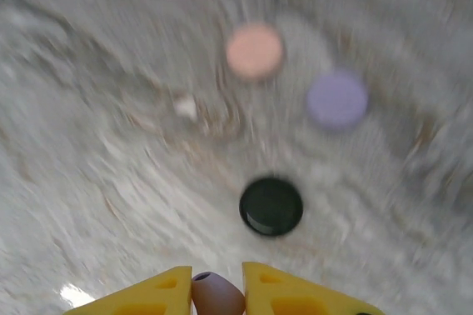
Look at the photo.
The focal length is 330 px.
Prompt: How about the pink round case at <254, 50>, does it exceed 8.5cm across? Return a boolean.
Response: False

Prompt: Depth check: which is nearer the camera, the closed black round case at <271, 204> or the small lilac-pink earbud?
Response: The small lilac-pink earbud is nearer.

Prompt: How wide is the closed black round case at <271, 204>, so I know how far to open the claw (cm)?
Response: I'd say 5cm.

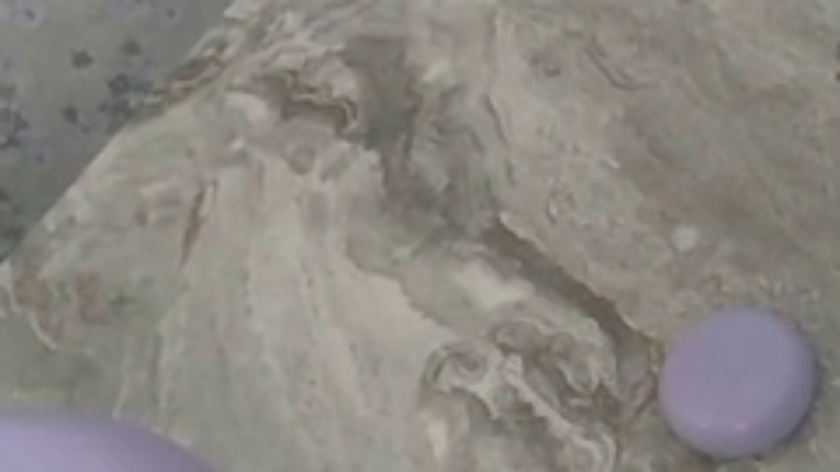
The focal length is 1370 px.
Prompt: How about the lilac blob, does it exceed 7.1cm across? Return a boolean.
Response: False

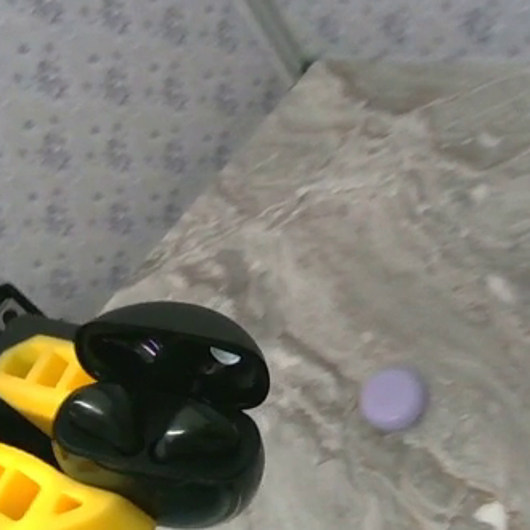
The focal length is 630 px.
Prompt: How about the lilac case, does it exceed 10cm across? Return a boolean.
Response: False

